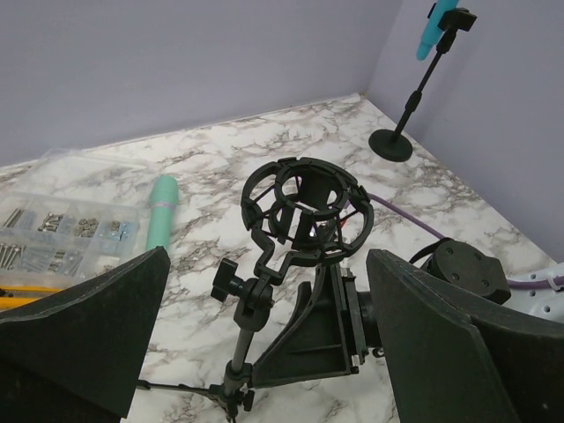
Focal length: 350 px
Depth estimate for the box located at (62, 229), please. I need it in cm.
53 centimetres

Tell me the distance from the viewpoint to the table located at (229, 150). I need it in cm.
73 centimetres

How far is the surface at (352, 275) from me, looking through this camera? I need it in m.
0.33 metres

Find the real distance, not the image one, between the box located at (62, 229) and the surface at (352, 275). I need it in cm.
45 centimetres

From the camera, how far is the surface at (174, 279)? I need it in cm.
52 centimetres

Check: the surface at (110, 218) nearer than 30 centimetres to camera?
nope

